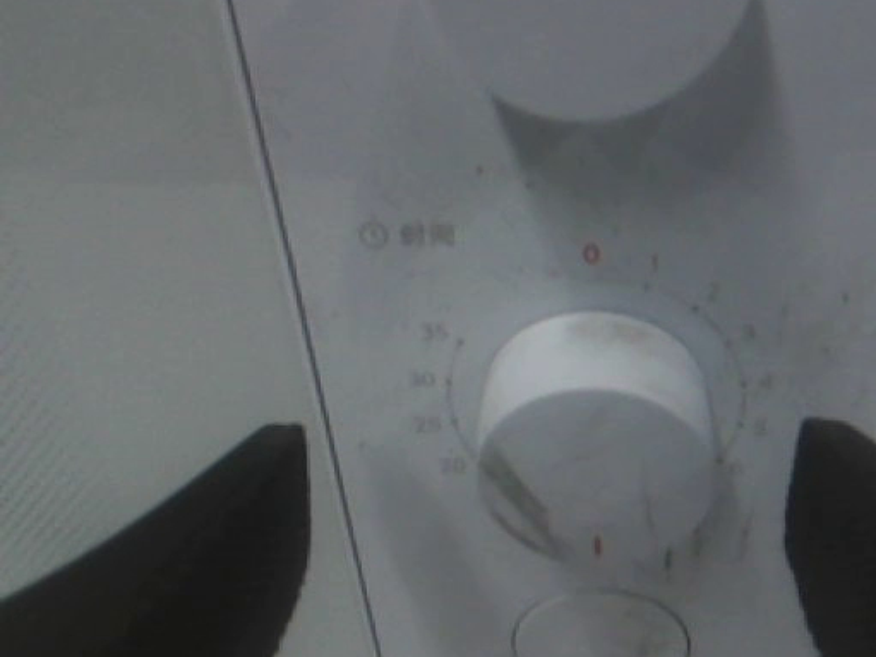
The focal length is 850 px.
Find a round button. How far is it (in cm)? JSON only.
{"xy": [599, 644], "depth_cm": 17.1}
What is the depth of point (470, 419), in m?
0.143
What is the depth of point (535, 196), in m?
0.121
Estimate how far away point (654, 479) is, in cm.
12.7
